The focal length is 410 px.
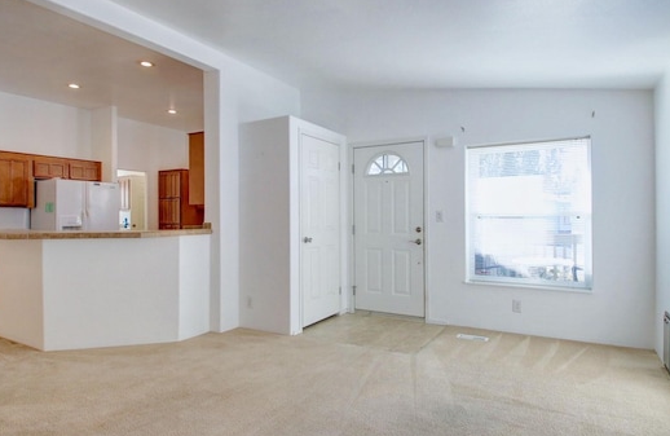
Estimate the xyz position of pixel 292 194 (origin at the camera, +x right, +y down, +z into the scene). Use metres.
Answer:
(-0.41, -0.23, 4.07)

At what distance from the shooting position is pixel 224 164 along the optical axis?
13.7 feet

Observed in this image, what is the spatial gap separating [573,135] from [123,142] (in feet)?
21.9

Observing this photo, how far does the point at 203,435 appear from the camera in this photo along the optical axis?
2221mm

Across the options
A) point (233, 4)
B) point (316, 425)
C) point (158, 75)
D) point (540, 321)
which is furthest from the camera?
point (158, 75)

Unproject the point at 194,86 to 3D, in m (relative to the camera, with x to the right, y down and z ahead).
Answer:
(-1.72, -1.63, 5.12)

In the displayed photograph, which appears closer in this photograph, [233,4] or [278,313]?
[233,4]

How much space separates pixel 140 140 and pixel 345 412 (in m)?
6.43

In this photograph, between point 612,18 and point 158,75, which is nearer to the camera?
point 612,18

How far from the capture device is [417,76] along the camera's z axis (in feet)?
12.9

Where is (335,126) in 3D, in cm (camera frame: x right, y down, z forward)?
(1, -113, 499)

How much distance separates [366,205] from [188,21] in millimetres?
2596

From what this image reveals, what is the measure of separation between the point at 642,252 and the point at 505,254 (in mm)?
1162

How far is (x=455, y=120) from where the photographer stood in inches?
168

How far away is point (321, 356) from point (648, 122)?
3.47m

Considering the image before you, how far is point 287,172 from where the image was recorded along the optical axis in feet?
13.3

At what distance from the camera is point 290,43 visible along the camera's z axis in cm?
353

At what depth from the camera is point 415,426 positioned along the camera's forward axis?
89.0 inches

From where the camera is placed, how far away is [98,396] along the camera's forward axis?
2716mm

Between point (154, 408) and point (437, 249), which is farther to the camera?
point (437, 249)

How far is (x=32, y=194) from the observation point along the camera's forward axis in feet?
19.2

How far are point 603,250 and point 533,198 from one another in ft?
2.51

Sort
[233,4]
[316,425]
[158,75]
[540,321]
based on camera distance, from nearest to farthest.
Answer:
[316,425], [233,4], [540,321], [158,75]
